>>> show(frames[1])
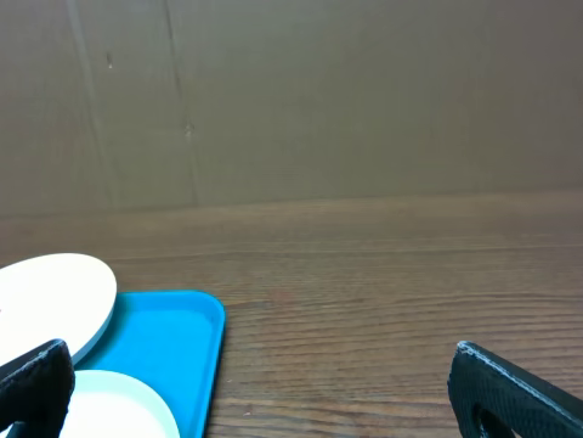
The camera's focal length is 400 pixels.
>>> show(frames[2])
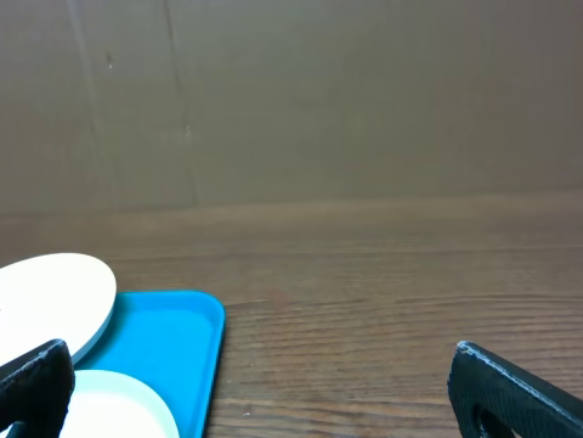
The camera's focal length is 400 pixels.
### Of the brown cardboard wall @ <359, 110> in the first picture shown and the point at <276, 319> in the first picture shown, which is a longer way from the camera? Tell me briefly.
The brown cardboard wall @ <359, 110> in the first picture shown, it's more distant.

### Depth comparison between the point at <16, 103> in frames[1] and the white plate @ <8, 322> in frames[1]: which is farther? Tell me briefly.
The point at <16, 103> in frames[1] is more distant.

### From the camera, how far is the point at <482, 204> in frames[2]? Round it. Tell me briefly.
It's 0.58 m away.

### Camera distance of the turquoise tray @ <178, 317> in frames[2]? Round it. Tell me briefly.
About 0.38 m.

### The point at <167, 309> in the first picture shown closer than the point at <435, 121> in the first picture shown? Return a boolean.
True

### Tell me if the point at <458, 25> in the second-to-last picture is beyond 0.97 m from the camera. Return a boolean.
False

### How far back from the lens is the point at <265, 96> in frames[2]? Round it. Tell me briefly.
Looks like 0.57 m.

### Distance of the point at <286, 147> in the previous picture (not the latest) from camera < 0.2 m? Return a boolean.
False

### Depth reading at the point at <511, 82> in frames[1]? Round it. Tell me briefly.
0.56 m from the camera.

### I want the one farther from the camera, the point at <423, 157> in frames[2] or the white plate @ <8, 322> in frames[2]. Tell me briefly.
It would be the point at <423, 157> in frames[2].

